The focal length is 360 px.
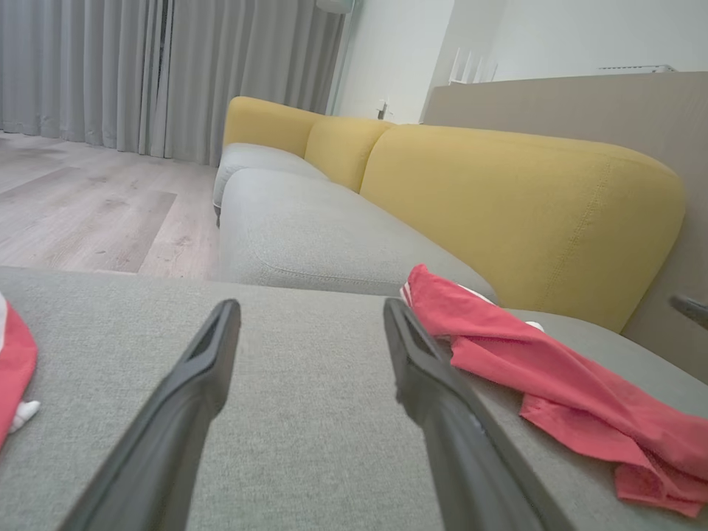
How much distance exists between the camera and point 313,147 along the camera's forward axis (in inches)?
100.11

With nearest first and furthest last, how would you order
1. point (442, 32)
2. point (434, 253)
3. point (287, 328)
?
1. point (287, 328)
2. point (434, 253)
3. point (442, 32)

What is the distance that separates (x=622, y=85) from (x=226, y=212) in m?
1.155

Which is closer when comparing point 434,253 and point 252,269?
point 252,269

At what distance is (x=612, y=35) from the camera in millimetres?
1366

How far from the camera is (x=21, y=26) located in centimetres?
248.3

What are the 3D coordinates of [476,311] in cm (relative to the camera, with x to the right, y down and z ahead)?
(11.3, 4.4, 35.2)

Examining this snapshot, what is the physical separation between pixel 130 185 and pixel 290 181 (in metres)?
1.323

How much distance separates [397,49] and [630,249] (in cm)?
197.1

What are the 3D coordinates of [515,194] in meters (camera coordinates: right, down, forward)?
(0.372, -0.165, 0.894)

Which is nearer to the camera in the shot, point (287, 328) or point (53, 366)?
point (53, 366)

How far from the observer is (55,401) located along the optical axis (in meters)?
0.192

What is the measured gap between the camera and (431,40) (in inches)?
76.02

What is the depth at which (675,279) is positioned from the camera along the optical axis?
2.825ft

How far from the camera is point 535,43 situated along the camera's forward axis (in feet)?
5.534

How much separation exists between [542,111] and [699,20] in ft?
1.528

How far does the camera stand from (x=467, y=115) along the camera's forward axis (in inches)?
63.85

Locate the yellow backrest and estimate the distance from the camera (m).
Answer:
[523, 207], 0.864 m
